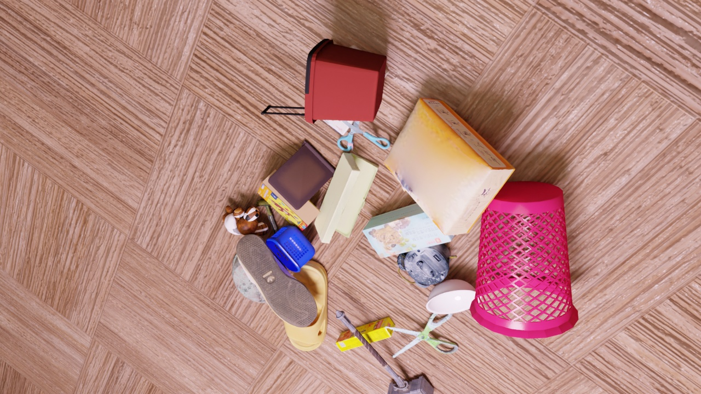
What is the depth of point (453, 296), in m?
0.996
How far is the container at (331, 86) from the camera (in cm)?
84.4
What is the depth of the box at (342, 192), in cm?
102.0
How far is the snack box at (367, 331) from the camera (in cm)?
116.4
